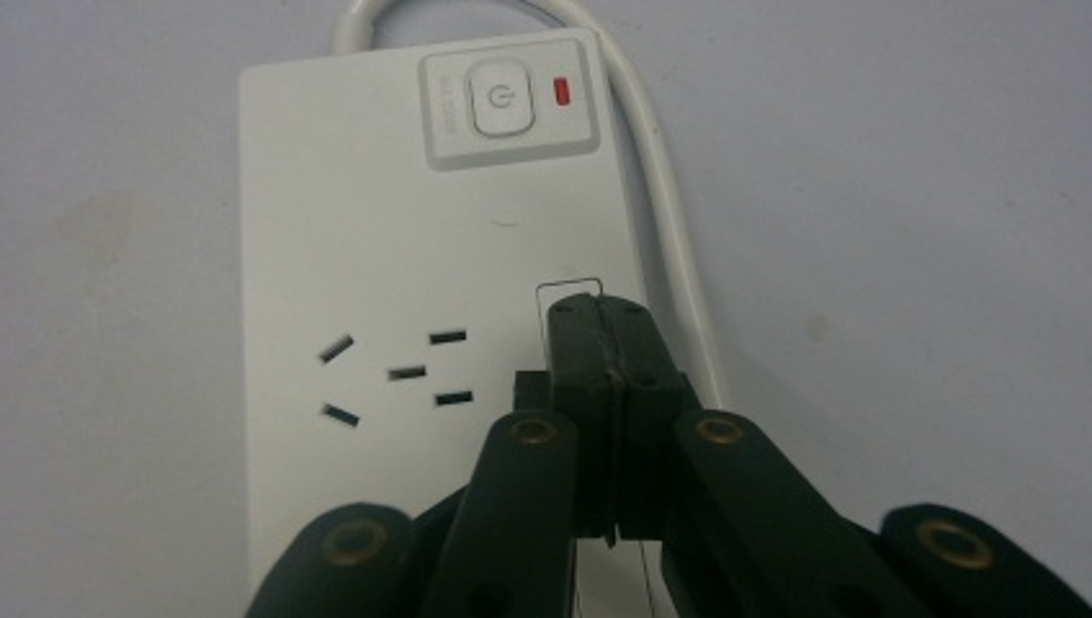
Which way, up or down in the image, would the power strip have to slide to end up at the small red indicator?
Up

To bring the power strip over to the switch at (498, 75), does the robot need to move it down or up in the image?
Up

Check this for me: is the switch wider than 0.9 inches?
No

